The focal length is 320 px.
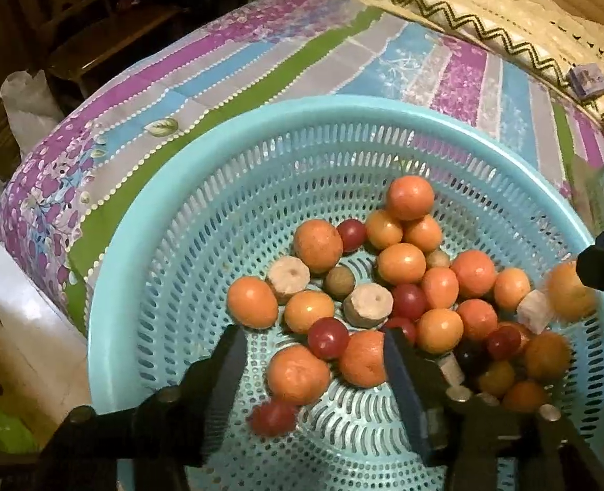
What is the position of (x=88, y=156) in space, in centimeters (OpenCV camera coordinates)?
(-24.7, -10.3, 29.9)

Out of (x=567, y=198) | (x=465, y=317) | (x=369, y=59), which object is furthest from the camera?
(x=369, y=59)

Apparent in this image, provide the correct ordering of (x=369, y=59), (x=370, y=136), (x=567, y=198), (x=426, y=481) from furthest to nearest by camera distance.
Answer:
(x=369, y=59)
(x=567, y=198)
(x=370, y=136)
(x=426, y=481)

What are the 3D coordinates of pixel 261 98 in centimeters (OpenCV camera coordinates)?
(-5.2, -18.4, 37.0)

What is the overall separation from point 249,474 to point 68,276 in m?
0.24

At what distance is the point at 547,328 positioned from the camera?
0.660ft

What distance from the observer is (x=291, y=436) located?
0.20 m

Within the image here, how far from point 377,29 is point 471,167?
0.44m

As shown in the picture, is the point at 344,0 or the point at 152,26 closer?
the point at 344,0

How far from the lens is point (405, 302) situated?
23.5 centimetres

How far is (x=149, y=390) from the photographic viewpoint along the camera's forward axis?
0.13 metres

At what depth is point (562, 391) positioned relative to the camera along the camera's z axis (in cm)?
16.3

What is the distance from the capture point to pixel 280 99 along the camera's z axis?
369 millimetres

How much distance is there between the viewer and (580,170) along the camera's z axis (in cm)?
34.6

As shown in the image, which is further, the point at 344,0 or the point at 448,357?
the point at 344,0

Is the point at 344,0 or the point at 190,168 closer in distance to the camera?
the point at 190,168

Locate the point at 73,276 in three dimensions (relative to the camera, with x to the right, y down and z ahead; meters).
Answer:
(-0.217, 0.028, 0.247)

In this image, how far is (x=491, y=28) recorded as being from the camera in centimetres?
51.1

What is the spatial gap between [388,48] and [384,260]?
1.418 ft

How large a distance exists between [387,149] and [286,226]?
10.6 cm

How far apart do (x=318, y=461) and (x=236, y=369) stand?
0.461 feet

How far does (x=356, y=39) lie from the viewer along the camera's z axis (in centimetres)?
47.1

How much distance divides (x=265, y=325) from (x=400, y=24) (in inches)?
26.22
